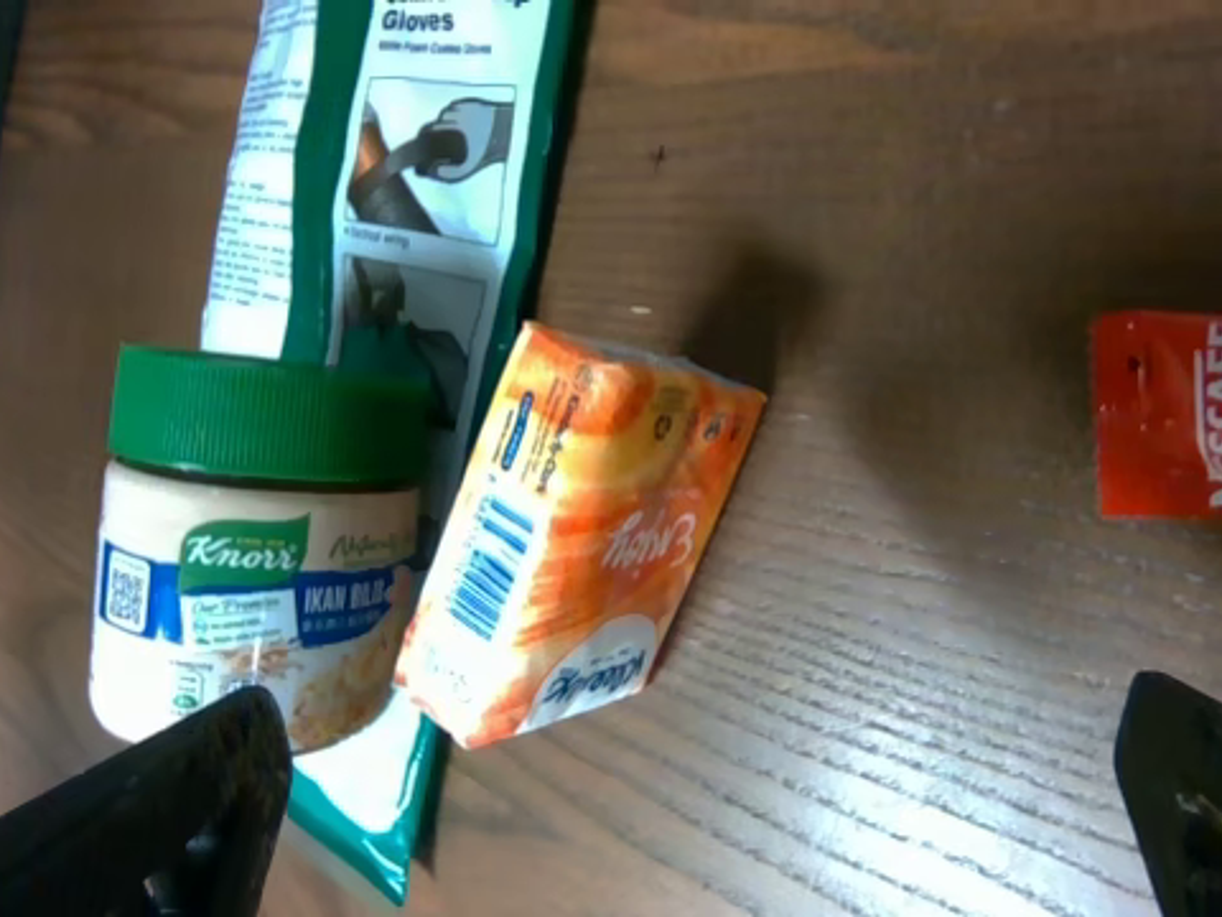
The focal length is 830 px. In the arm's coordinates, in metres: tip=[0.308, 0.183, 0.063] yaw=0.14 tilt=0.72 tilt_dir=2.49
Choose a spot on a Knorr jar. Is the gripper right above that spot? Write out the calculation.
Knorr jar: pixel (255, 589)
Going straight down, the gripper lands at: (893, 656)
Offset right in the image ≈ -0.113 m
Offset up in the image ≈ 0.011 m
Image right, in the arm's axes = (cos(yaw), sin(yaw)) = (cos(0.14), sin(0.14)) = (0.990, 0.140)
Image up, in the arm's axes = (-sin(yaw), cos(yaw)) = (-0.140, 0.990)
Move = offset right × image right + offset up × image up = -0.113 × (0.990, 0.140) + 0.011 × (-0.140, 0.990) = (-0.113, -0.005) m
Goal = tip + move = (0.308, 0.183) + (-0.113, -0.005) = (0.195, 0.178) m
Distance to move = √((-0.113)² + (-0.005)²) = 0.113 m
Lined up (within 0.02 m)? 0.113 ≥ 0.02, so no
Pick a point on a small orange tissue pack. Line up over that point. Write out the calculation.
Small orange tissue pack: pixel (619, 431)
Going straight down, the gripper lands at: (893, 656)
Offset right in the image ≈ -0.031 m
Offset up in the image ≈ 0.041 m
Image right, in the arm's axes = (cos(yaw), sin(yaw)) = (cos(0.14), sin(0.14)) = (0.990, 0.140)
Image up, in the arm's axes = (-sin(yaw), cos(yaw)) = (-0.140, 0.990)
Move = offset right × image right + offset up × image up = -0.031 × (0.990, 0.140) + 0.041 × (-0.140, 0.990) = (-0.036, 0.036) m
Goal = tip + move = (0.308, 0.183) + (-0.036, 0.036) = (0.272, 0.219) m
Distance to move = √((-0.036)² + 0.036²) = 0.051 m
Lined up already (within 0.02 m)? 0.051 ≥ 0.02, so no
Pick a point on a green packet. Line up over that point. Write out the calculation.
Green packet: pixel (393, 174)
Going straight down, the gripper lands at: (893, 656)
Offset right in the image ≈ -0.126 m
Offset up in the image ≈ 0.114 m
Image right, in the arm's axes = (cos(yaw), sin(yaw)) = (cos(0.14), sin(0.14)) = (0.990, 0.140)
Image up, in the arm's axes = (-sin(yaw), cos(yaw)) = (-0.140, 0.990)
Move = offset right × image right + offset up × image up = -0.126 × (0.990, 0.140) + 0.114 × (-0.140, 0.990) = (-0.141, 0.095) m
Goal = tip + move = (0.308, 0.183) + (-0.141, 0.095) = (0.167, 0.278) m
Distance to move = √((-0.141)² + 0.095²) = 0.170 m
Lined up already (within 0.02 m)? 0.170 ≥ 0.02, so no
